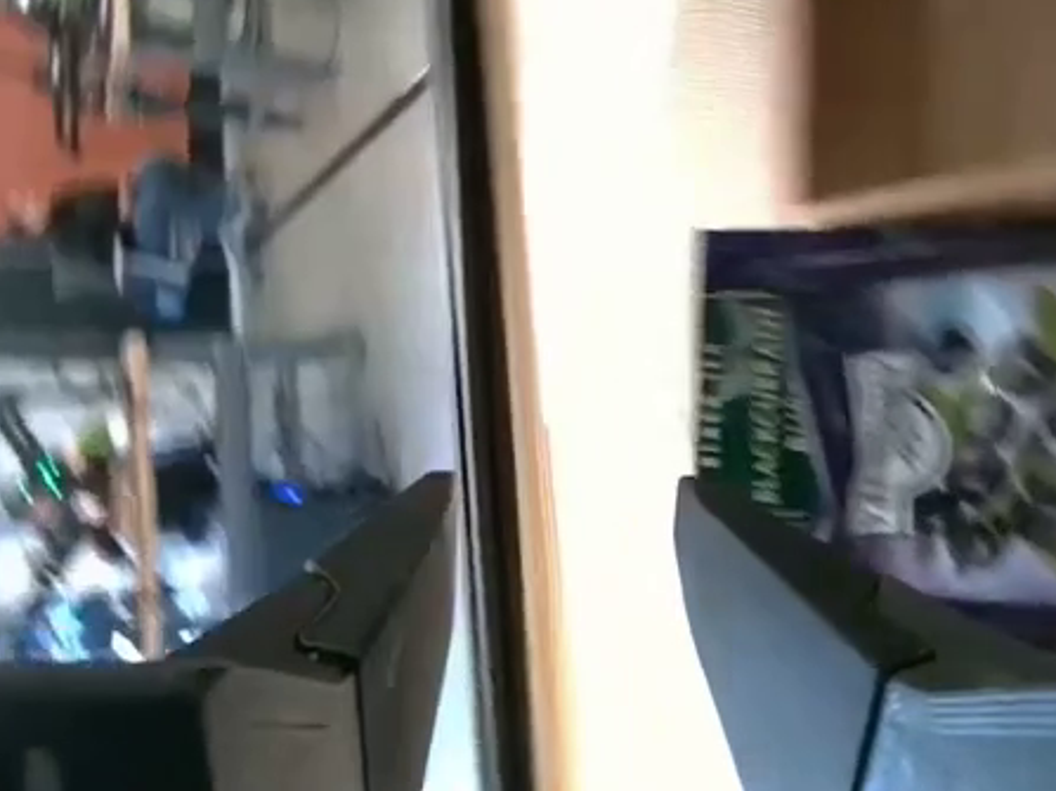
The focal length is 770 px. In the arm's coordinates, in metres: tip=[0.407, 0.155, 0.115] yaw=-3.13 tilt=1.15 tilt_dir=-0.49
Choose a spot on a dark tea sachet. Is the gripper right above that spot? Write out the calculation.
Dark tea sachet: pixel (979, 433)
Where the gripper would land: (807, 506)
Error right in the picture ≈ 0.023 m
Error up in the picture ≈ 0.012 m
Picture right, in the arm's axes = (cos(yaw), sin(yaw)) = (cos(-3.13), sin(-3.13)) = (-1.000, -0.012)
Picture up, in the arm's axes = (-sin(yaw), cos(yaw)) = (0.012, -1.000)
Move = error right × picture right + error up × picture up = 0.023 × (-1.000, -0.012) + 0.012 × (0.012, -1.000) = (-0.023, -0.012) m
Goal = tip + move = (0.407, 0.155) + (-0.023, -0.012) = (0.384, 0.143) m
Distance to move = √((-0.023)² + (-0.012)²) = 0.026 m
Lined up (within 0.02 m)? 0.026 ≥ 0.02, so no
